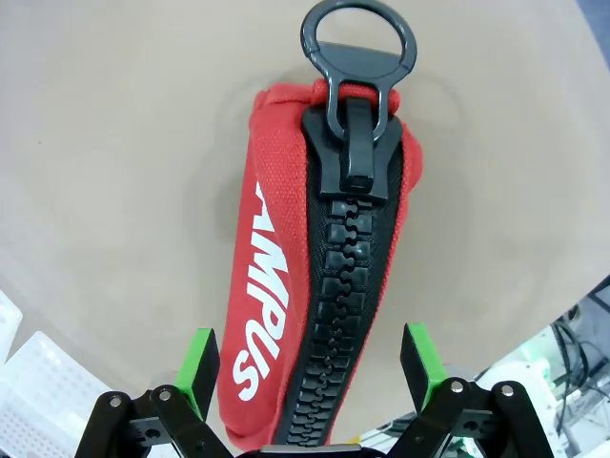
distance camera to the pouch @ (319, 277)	107 mm.
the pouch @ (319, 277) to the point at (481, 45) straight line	159 mm.
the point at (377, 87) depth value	106 mm.
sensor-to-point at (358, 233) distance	105 mm.
